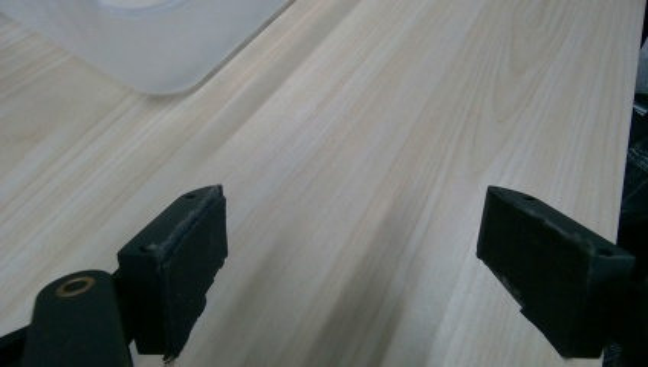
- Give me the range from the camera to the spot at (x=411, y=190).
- around 15.0 cm
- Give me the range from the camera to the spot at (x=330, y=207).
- around 14.1 cm
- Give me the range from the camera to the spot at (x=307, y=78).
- around 17.3 cm
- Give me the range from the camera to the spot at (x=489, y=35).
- around 21.0 cm
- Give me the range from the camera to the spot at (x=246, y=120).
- around 15.6 cm
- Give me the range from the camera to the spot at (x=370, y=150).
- around 15.7 cm
